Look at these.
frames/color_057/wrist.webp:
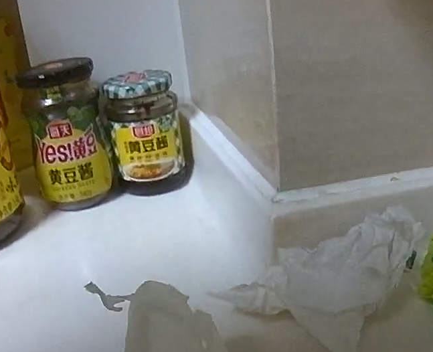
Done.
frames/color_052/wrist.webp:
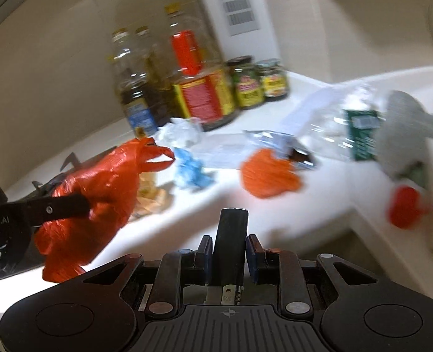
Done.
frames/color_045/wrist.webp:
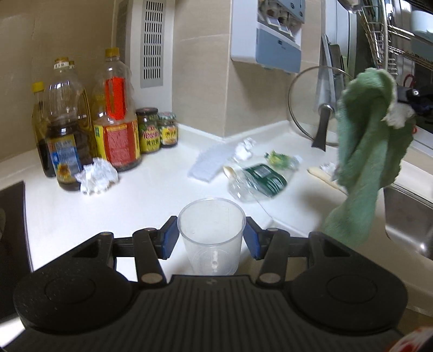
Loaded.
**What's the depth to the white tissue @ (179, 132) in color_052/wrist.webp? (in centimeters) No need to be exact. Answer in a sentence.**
The camera is 46 centimeters from the white tissue @ (179, 132) in color_052/wrist.webp.

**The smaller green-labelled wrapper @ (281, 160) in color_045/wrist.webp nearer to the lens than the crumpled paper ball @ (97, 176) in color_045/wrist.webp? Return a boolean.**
false

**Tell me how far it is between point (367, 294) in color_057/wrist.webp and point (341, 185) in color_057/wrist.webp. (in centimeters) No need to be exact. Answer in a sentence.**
I get 7 centimeters.

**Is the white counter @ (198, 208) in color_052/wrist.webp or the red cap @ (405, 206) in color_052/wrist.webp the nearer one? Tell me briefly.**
Closer: the red cap

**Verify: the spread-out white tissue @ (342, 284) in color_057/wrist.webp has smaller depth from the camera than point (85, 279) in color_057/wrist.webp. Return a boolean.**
true

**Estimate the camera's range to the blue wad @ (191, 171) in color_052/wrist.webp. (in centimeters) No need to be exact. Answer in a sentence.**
It's roughly 32 centimeters from the lens.

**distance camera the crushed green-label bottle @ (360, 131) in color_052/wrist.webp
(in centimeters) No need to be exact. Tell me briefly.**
28 centimeters, roughly.

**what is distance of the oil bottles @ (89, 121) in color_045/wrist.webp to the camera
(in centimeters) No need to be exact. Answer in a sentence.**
The depth is 39 centimeters.

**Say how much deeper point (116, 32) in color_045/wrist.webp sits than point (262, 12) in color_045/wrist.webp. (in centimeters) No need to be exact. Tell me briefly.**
10 centimeters farther.

